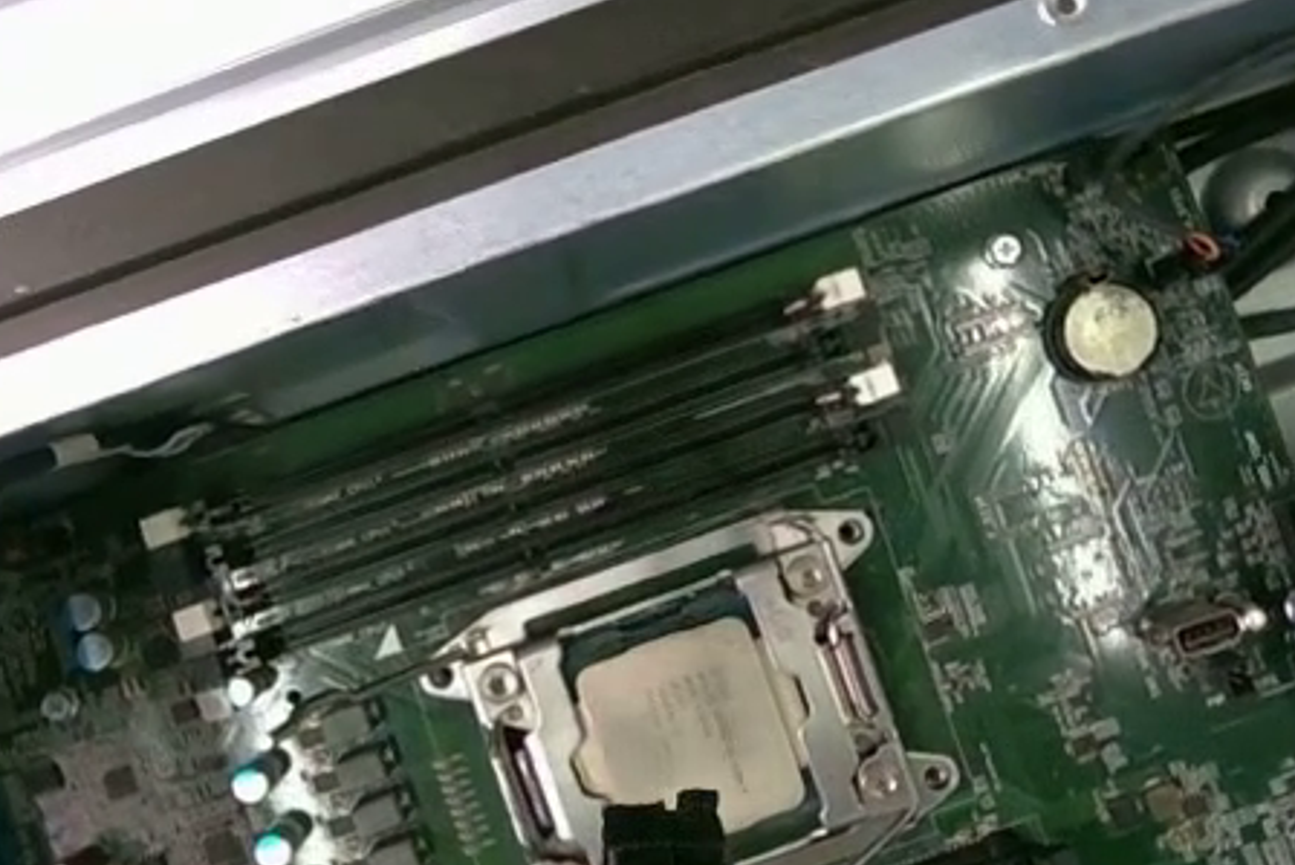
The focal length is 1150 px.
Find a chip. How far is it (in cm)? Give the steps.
Position in the image: (677, 713)
Edges: (581, 780), (786, 701)
Size in the image = √((786 − 581)² + (780 − 701)²) = 220 px
True size ≈ 4.6 cm
Depth = focal length × true size / size in the image = 1150 × 4.6 / 220 = 24.0 cm
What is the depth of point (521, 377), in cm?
24.9
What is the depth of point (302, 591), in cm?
24.8
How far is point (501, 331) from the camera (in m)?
0.24
